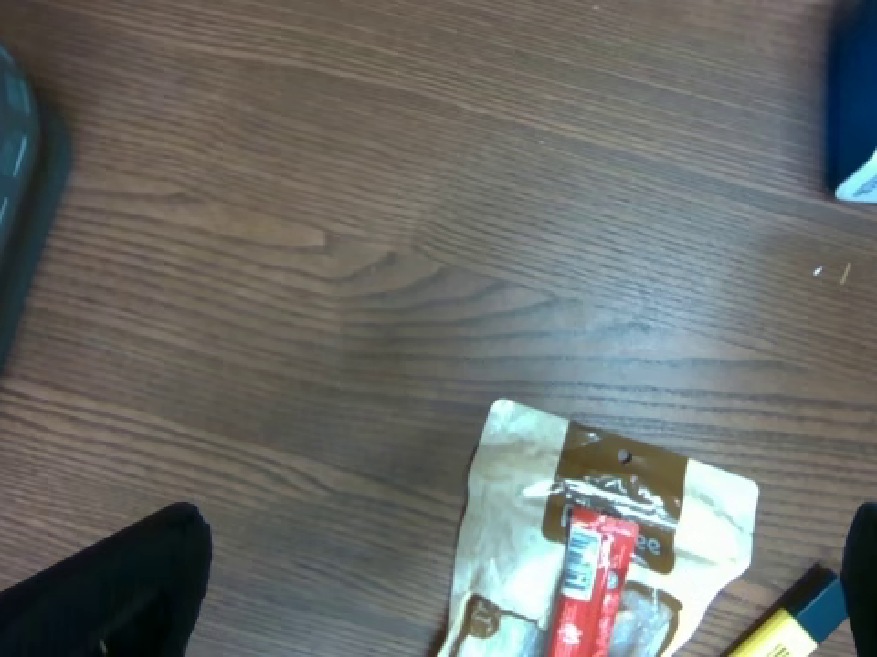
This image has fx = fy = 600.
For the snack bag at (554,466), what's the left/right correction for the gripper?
The horizontal offset in the image from the tool tip to the snack bag at (554,466) is 1.9 centimetres to the right.
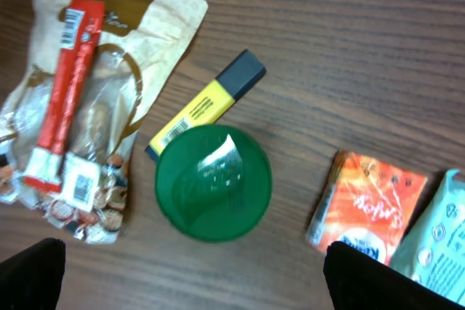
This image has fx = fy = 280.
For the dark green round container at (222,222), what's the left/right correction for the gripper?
The horizontal offset in the image from the tool tip to the dark green round container at (222,222) is 1.4 centimetres to the right.
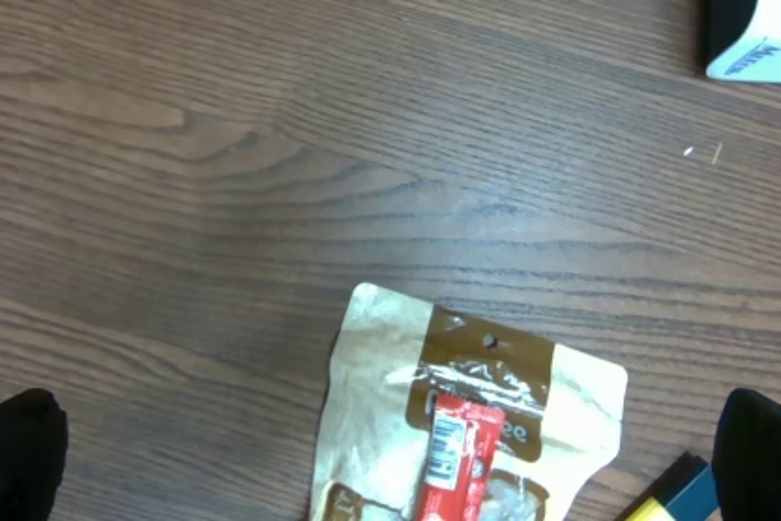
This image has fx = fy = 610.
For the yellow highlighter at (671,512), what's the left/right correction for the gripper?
The horizontal offset in the image from the tool tip to the yellow highlighter at (671,512) is 15.0 centimetres to the right.
